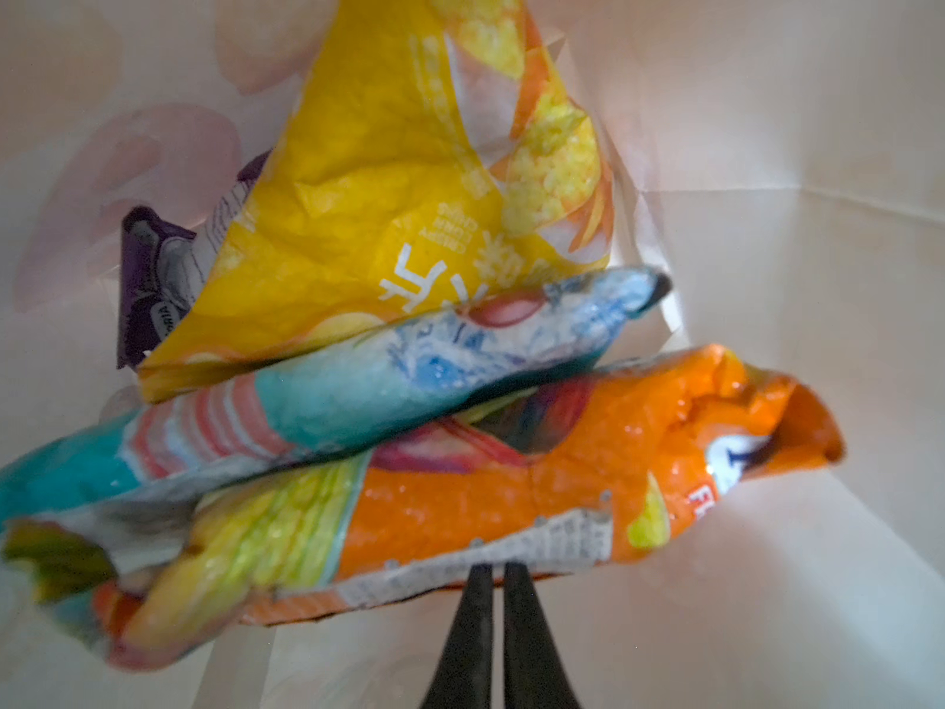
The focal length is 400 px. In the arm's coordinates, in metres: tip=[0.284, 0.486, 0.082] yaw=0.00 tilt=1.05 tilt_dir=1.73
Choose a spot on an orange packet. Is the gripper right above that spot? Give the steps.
Orange packet: pixel (485, 491)
Where the gripper would land: (493, 575)
Gap right in the picture ≈ 0.006 m (as if seen from straight overhead; perspective puts the point's pixel left of the landing spot)
Gap up in the picture ≈ 0.012 m
Picture right, in the arm's axes = (cos(yaw), sin(yaw)) = (cos(0.00), sin(0.00)) = (1.000, 0.000)
Picture up, in the arm's axes = (-sin(yaw), cos(yaw)) = (0.000, 1.000)
Move = gap right × picture right + gap up × picture up = 0.006 × (1.000, 0.000) + 0.012 × (0.000, 1.000) = (0.006, 0.012) m
New position = tip + move = (0.284, 0.486) + (0.006, 0.012) = (0.290, 0.498) m
Length of the move = √(0.006² + 0.012²) = 0.013 m
Lined up (within 0.02 m)? 0.013 < 0.02, so yes
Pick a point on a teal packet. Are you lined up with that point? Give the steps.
Teal packet: pixel (362, 380)
Where the gripper would land: (493, 575)
Gap right in the picture ≈ -0.015 m
Gap up in the picture ≈ 0.030 m
Picture right, in the arm's axes = (cos(yaw), sin(yaw)) = (cos(0.00), sin(0.00)) = (1.000, 0.000)
Picture up, in the arm's axes = (-sin(yaw), cos(yaw)) = (0.000, 1.000)
Move = gap right × picture right + gap up × picture up = -0.015 × (1.000, 0.000) + 0.030 × (0.000, 1.000) = (-0.015, 0.030) m
New position = tip + move = (0.284, 0.486) + (-0.015, 0.030) = (0.269, 0.516) m
Length of the move = √((-0.015)² + 0.030²) = 0.034 m
Lined up (within 0.02 m)? 0.034 ≥ 0.02, so no
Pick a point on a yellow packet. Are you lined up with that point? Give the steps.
Yellow packet: pixel (411, 184)
Where the gripper would land: (493, 575)
Gap right in the picture ≈ -0.002 m
Gap up in the picture ≈ 0.063 m
Picture right, in the arm's axes = (cos(yaw), sin(yaw)) = (cos(0.00), sin(0.00)) = (1.000, 0.000)
Picture up, in the arm's axes = (-sin(yaw), cos(yaw)) = (0.000, 1.000)
Move = gap right × picture right + gap up × picture up = -0.002 × (1.000, 0.000) + 0.063 × (0.000, 1.000) = (-0.002, 0.063) m
New position = tip + move = (0.284, 0.486) + (-0.002, 0.063) = (0.282, 0.549) m
Length of the move = √((-0.002)² + 0.063²) = 0.063 m
Lined up (within 0.02 m)? 0.063 ≥ 0.02, so no
